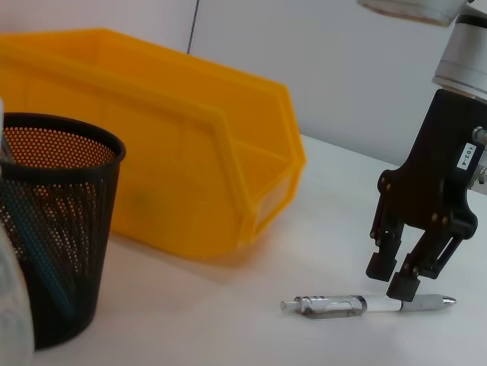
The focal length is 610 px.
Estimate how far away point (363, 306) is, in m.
0.428
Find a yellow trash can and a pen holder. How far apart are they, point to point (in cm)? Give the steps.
Yellow trash can: at (201, 155), depth ≈ 40.0 cm
Pen holder: at (50, 235), depth ≈ 29.0 cm
Gap in the image plane ≈ 6.2 cm
Depth gap = 40.0 − 29.0 = 11.0 cm
Straight-line distance = √(gap in the image plane² + depth gap²) = √(6.2² + 11.0²) = 12.6 cm
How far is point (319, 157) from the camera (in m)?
0.746
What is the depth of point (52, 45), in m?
0.481
